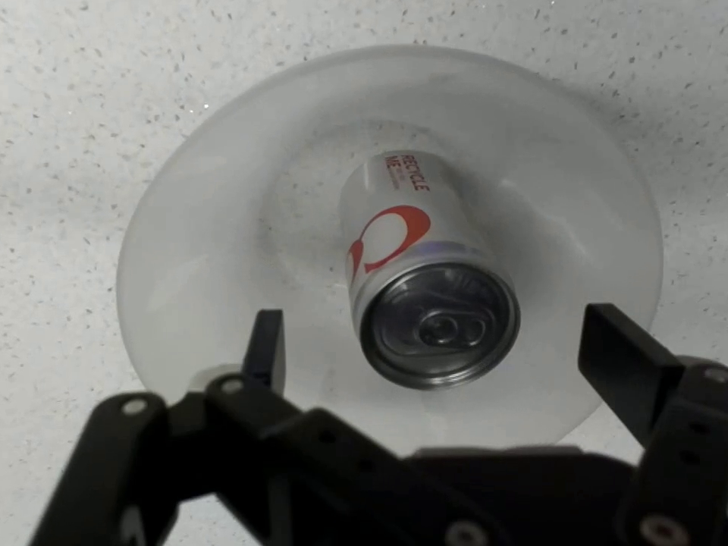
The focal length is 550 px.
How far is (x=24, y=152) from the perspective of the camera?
0.248m

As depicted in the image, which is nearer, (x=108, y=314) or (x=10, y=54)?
(x=10, y=54)

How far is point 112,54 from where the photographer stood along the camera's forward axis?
23.0 centimetres

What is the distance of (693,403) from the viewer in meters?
0.101

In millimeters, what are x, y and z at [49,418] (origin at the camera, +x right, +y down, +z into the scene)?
(-197, 91, 336)

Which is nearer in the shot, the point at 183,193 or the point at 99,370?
the point at 183,193

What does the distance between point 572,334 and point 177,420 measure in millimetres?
192

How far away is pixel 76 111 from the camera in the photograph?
0.241 metres

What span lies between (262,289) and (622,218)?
17.1cm

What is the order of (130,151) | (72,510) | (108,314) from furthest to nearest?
(108,314) → (130,151) → (72,510)

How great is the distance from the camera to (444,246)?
181 millimetres

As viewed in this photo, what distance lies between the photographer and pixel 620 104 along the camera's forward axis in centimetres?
26.2

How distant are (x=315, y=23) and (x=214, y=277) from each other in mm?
121

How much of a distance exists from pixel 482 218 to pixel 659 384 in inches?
6.63

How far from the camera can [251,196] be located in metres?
0.265

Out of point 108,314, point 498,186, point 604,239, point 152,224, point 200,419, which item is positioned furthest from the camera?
point 108,314

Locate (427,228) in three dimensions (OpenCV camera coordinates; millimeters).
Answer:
(21, -15, 189)

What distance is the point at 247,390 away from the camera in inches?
4.37

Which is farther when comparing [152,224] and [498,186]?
[498,186]

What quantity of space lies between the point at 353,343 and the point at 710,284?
20.2 centimetres

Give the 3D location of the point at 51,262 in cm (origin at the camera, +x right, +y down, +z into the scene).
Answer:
(-16.3, -0.6, 27.9)

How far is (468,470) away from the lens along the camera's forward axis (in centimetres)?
9.2

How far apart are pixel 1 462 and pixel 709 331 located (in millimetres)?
452
